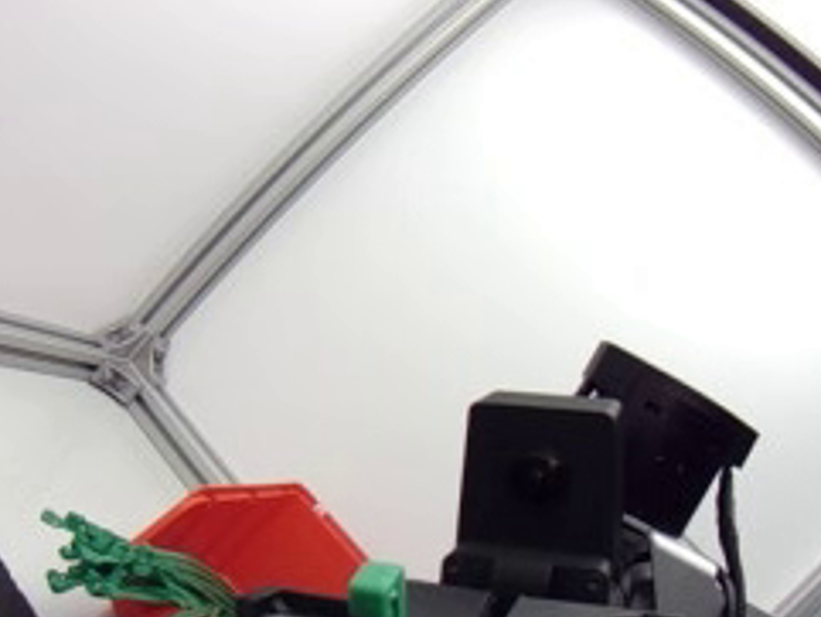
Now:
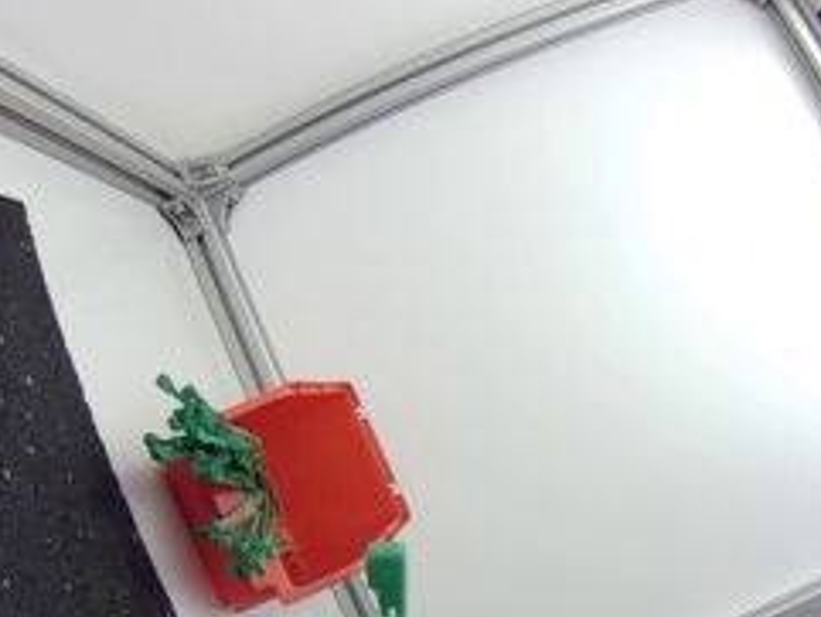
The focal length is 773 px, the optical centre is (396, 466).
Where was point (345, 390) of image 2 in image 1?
[294, 491]
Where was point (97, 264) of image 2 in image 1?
[15, 441]
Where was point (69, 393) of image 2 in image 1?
out of view
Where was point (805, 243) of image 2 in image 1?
[717, 177]
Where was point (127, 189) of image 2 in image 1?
[46, 369]
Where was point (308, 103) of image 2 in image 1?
[194, 237]
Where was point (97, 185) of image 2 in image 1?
[9, 373]
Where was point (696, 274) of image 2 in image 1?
[618, 253]
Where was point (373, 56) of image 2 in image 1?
[232, 169]
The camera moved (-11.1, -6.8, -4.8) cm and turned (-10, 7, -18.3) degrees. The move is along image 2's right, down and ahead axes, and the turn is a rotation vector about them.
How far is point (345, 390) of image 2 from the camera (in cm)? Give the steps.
In image 1: (294, 491)
Lens distortion: small
With the camera's turn undone = (294, 491) rotated by (10, -7, 18.3) degrees = (214, 306)
Disparity in x = 214 - 345 = -131 px
Pixels from centre = 214 - 396 = -182 px
Depth = (focal length * move right - pixels from centre * move ahead) / disparity = (773 * (-11.1) - (-182) * (-4.8)) / (-131) = (-8580.3 - 873.6) / (-131) = -9453.9 / (-131) = 72.2 cm
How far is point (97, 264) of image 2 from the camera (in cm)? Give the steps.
In image 1: (15, 441)
Lens distortion: too large to triangulate
Estimated depth: about 60.0 cm
